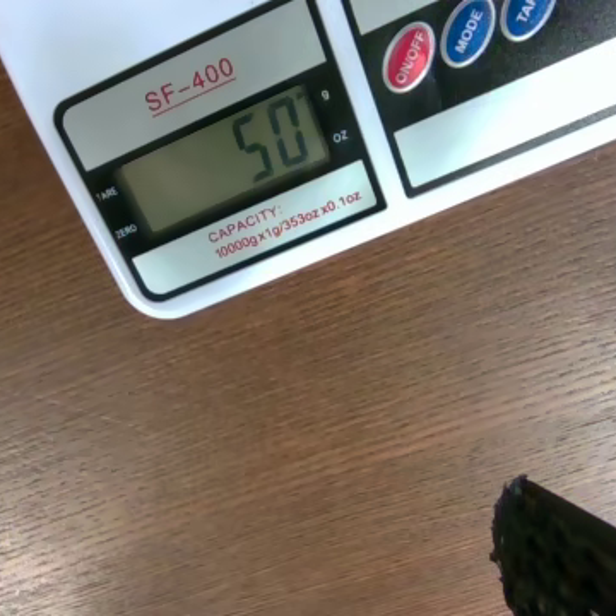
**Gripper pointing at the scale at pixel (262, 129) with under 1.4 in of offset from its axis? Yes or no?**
No

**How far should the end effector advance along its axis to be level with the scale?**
3 in

